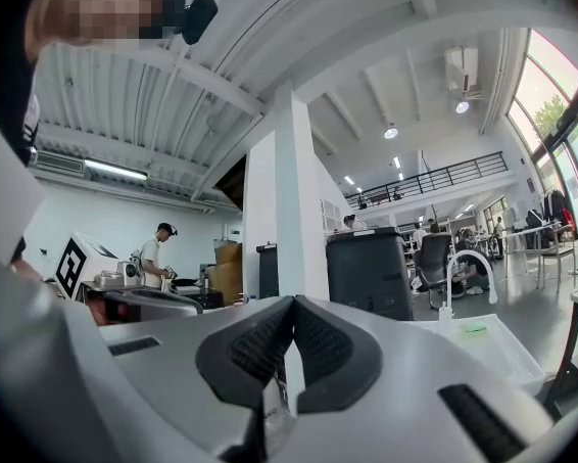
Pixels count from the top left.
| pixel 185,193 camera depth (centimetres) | 339.1 |
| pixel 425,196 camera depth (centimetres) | 413.5 |
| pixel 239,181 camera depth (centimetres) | 273.3 |
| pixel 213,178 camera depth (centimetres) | 256.8 |
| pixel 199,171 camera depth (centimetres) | 251.1 |
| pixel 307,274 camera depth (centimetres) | 82.6 |
